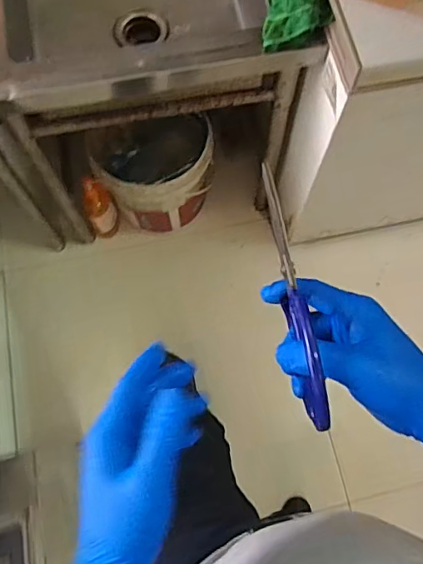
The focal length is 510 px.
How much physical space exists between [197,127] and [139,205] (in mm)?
291

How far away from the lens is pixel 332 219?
1414 millimetres

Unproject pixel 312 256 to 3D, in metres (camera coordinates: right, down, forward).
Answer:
(0.312, -0.085, 1.564)

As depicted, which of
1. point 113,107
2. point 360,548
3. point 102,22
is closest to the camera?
point 360,548

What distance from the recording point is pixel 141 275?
157.6cm

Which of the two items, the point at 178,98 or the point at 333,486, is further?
the point at 333,486

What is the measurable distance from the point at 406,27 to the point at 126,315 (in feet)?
3.582

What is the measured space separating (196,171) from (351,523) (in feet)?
3.286

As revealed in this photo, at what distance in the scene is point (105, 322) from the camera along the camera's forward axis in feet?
5.186

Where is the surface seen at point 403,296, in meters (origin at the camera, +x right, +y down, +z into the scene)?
(0.629, 0.043, 1.664)

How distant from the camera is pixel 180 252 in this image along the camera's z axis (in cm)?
156.2

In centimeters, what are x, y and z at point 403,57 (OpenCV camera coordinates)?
(32.8, -38.4, 82.4)

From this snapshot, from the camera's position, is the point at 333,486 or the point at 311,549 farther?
the point at 333,486

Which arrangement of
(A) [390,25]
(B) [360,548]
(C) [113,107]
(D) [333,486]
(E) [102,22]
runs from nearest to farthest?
(B) [360,548]
(A) [390,25]
(C) [113,107]
(E) [102,22]
(D) [333,486]

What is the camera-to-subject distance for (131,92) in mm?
1407

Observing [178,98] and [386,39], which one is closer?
[386,39]

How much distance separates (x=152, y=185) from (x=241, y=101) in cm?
35.0

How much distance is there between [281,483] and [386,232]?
2.588ft

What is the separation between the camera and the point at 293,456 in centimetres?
146.9

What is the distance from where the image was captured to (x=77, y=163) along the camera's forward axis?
1.448 metres

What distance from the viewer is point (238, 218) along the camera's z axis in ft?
5.468

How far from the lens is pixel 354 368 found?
1.215 ft

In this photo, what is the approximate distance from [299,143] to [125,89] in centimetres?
54.4
